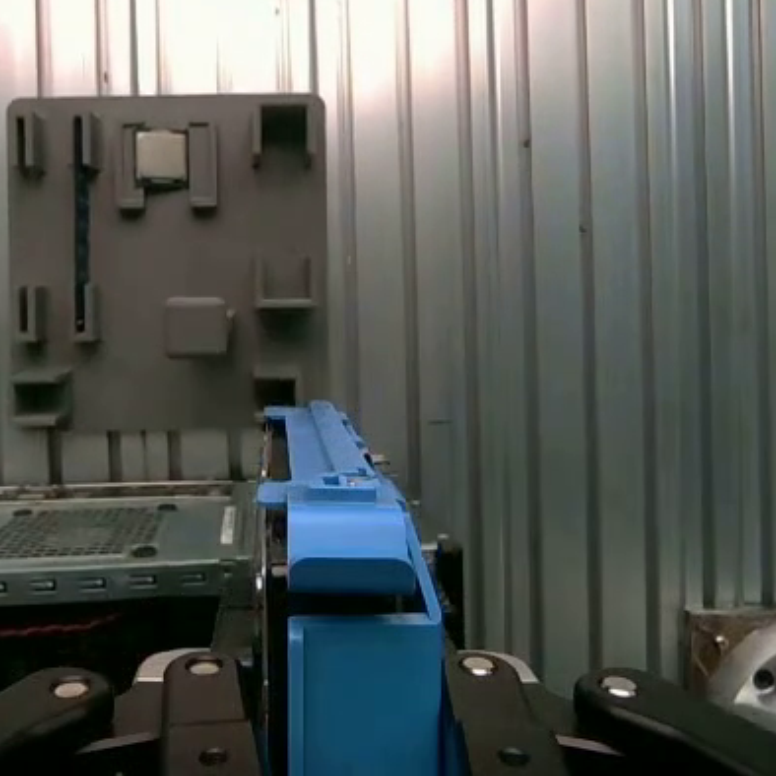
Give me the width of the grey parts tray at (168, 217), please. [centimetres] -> 20.7 centimetres.
